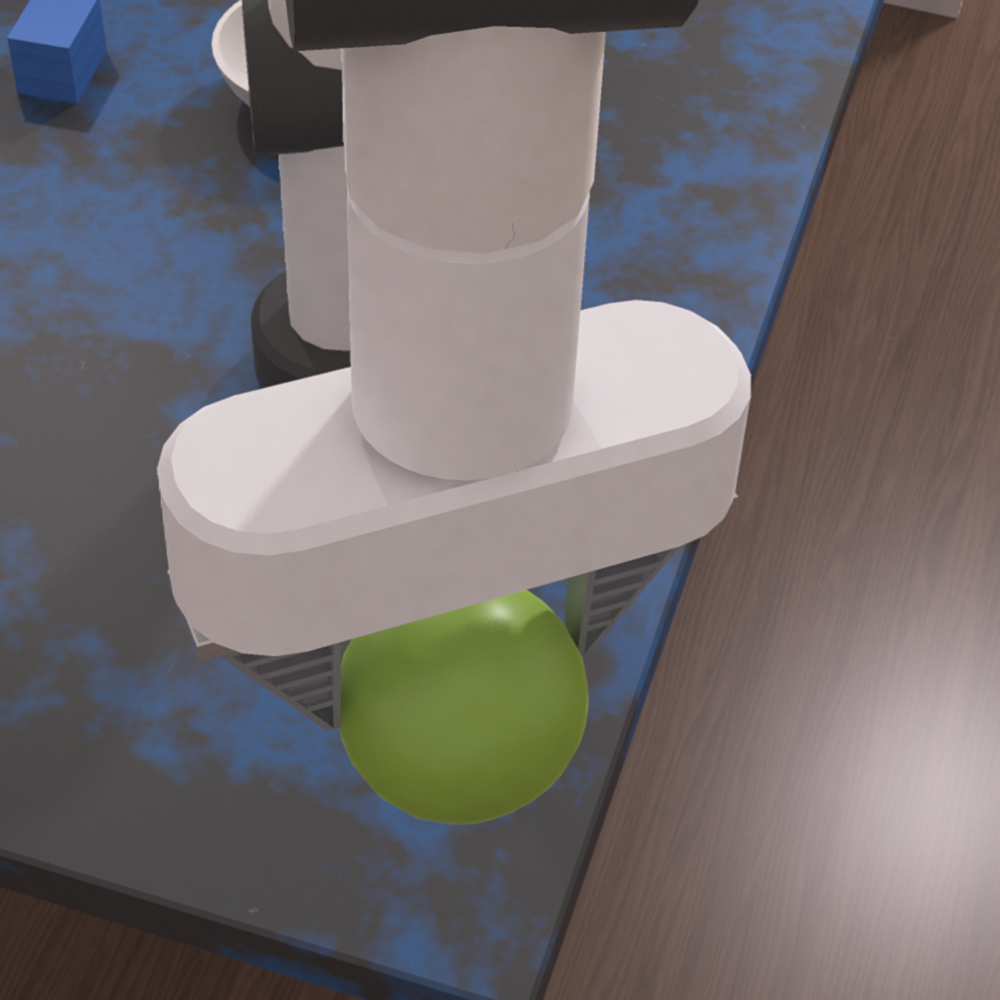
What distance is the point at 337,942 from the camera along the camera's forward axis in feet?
2.694

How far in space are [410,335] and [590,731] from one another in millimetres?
476

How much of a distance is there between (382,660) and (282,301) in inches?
19.52

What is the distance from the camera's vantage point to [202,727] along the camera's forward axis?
88.3cm

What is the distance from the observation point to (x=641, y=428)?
1.553 feet

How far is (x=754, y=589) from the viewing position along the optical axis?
1.726 m

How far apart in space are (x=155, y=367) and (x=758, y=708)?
2.505 ft

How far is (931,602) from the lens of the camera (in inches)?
67.80

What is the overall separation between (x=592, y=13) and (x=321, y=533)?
0.430ft

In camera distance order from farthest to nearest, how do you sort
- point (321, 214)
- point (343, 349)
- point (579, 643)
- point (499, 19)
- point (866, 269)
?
point (866, 269)
point (343, 349)
point (321, 214)
point (579, 643)
point (499, 19)

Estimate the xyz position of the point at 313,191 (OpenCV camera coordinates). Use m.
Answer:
(-0.077, -0.128, 0.904)

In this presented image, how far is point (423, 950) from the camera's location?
820mm

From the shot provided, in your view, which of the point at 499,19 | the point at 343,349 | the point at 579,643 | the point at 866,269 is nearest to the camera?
the point at 499,19

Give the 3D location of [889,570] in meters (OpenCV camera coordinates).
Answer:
(0.311, 0.056, 1.742)

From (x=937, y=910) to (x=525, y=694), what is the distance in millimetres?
1098

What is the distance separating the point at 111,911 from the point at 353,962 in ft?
0.336

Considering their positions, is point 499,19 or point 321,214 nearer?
point 499,19

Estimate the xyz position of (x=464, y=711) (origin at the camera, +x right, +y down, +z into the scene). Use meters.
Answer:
(-0.008, 0.050, 0.511)

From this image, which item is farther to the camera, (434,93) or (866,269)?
(866,269)

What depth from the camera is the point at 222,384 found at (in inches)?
39.62

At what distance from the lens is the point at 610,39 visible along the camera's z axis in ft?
3.873

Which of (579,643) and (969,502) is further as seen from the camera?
(969,502)

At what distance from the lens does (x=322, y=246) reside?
92.7 centimetres
